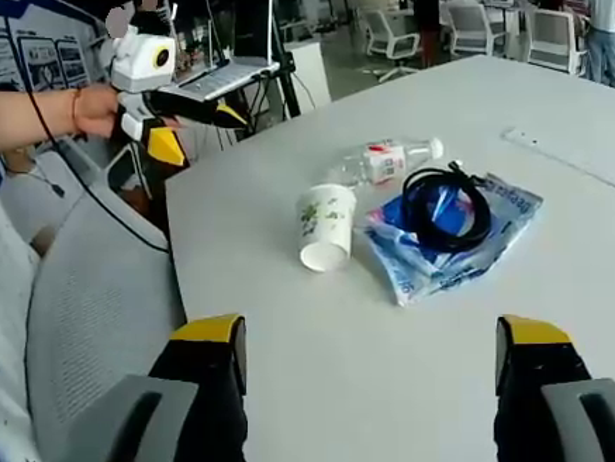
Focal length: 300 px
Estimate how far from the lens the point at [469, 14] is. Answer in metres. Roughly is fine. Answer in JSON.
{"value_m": 1.93}
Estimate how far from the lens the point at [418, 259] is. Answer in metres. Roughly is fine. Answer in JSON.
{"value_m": 0.28}
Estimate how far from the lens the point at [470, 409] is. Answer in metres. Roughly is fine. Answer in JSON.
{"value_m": 0.18}
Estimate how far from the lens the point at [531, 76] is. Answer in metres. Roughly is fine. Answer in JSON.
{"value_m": 0.62}
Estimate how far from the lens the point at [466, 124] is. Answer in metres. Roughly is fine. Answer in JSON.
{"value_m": 0.49}
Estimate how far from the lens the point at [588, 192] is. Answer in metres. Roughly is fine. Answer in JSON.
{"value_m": 0.27}
